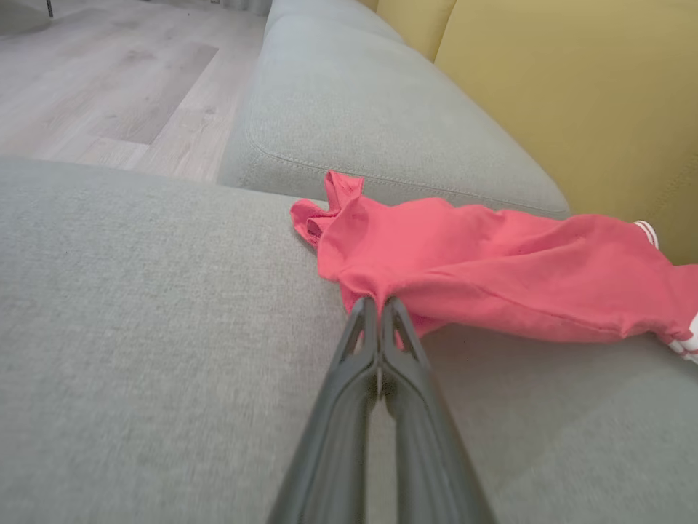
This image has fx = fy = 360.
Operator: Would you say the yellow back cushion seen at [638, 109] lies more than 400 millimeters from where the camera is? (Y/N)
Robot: Y
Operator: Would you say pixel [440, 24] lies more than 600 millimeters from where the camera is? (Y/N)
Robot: Y
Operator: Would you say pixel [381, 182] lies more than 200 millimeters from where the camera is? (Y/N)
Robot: Y
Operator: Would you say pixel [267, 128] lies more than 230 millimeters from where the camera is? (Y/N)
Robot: Y
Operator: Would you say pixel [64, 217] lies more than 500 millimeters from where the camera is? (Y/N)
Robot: N
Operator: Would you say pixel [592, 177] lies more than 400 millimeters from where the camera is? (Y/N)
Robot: Y
